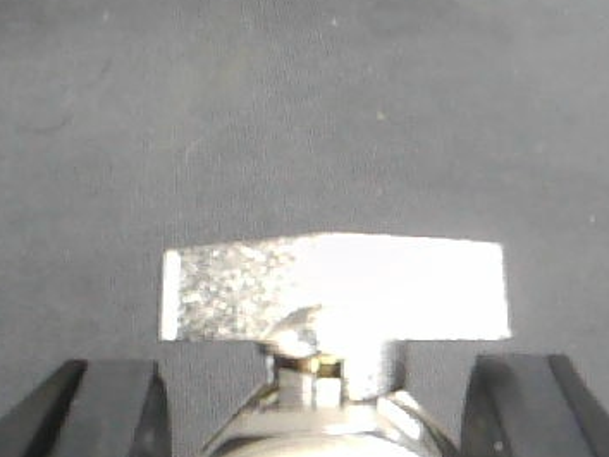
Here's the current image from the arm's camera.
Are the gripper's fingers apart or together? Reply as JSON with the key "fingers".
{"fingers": "apart"}

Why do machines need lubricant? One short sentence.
Lubricant reduces friction and wear between moving parts.

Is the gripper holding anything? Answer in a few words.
No, nothing between its fingers.

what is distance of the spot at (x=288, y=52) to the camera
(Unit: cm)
70.3 cm.

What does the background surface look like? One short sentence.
It is a plain dark grey surface with a few small pale specks.

